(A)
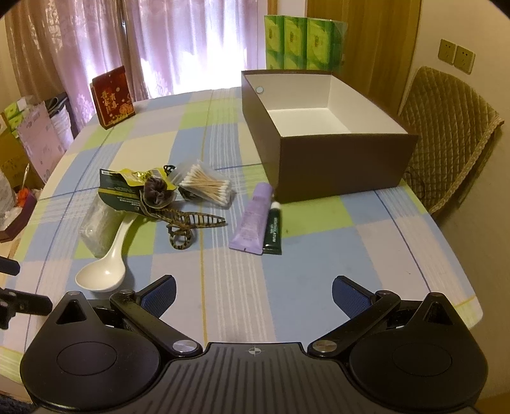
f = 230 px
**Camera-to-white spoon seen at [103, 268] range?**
Approx. 260 mm.

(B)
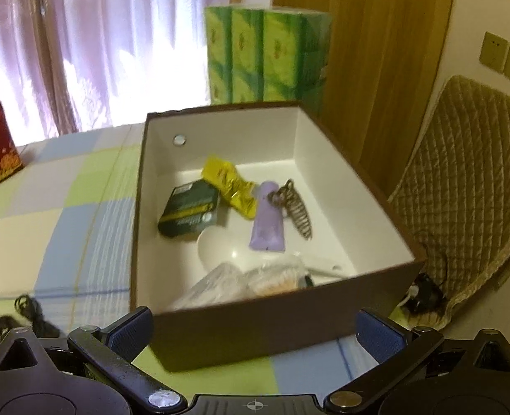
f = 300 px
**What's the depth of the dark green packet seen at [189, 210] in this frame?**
Approx. 384 mm.

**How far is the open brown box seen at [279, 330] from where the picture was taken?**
Approx. 234 mm.

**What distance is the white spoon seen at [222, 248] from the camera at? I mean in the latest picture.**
Approx. 344 mm.

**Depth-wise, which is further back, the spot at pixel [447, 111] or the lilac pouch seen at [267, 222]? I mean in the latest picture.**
The spot at pixel [447, 111].

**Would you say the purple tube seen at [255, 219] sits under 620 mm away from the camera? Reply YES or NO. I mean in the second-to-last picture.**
YES.

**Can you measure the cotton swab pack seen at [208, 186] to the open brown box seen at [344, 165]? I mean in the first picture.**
Approx. 190 mm.

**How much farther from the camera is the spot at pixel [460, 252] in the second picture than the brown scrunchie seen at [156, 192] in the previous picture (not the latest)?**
286 mm.

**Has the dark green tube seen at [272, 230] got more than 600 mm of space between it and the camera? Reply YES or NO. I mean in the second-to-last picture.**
NO.

